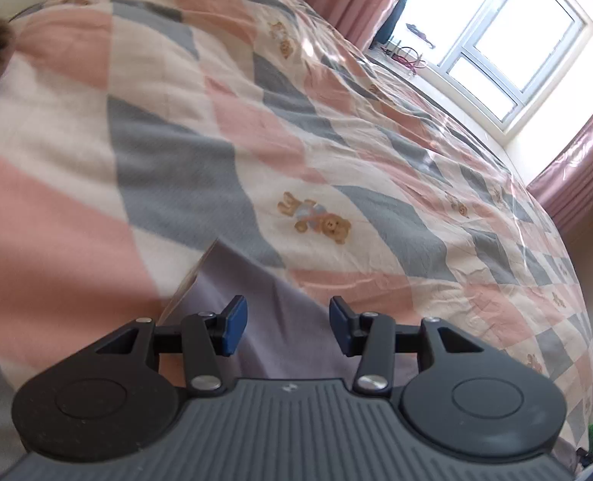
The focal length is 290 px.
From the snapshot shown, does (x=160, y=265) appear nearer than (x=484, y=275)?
Yes

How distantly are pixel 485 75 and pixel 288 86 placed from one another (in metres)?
2.459

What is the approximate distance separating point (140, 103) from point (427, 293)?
371 millimetres

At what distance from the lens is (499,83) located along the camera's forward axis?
68.06 inches

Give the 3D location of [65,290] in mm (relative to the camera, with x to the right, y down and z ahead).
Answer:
(-132, 31, 121)

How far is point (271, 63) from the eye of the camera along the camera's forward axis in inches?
15.88

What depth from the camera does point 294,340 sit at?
0.671 feet

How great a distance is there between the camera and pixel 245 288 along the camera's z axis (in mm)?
202

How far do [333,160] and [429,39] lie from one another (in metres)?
2.069

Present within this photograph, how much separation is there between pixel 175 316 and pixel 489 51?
2.811m

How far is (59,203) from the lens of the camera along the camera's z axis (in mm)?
133

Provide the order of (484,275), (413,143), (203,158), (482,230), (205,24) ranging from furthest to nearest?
(413,143) > (482,230) > (484,275) > (205,24) > (203,158)

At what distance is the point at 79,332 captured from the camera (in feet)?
0.400

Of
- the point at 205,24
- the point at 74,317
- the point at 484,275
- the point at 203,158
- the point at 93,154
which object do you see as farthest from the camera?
the point at 484,275

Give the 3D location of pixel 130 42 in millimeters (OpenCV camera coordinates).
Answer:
(-178, -212, 209)

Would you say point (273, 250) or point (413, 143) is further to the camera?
point (413, 143)

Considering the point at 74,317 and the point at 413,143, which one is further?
the point at 413,143

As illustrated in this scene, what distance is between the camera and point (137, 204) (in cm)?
18.6

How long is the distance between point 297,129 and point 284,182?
4.85 inches

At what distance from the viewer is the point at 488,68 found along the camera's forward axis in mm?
1700

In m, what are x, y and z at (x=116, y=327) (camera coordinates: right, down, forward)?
(-0.108, 0.054, 0.140)

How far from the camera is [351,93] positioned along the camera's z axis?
1.781 feet

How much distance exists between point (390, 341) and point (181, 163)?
0.217m
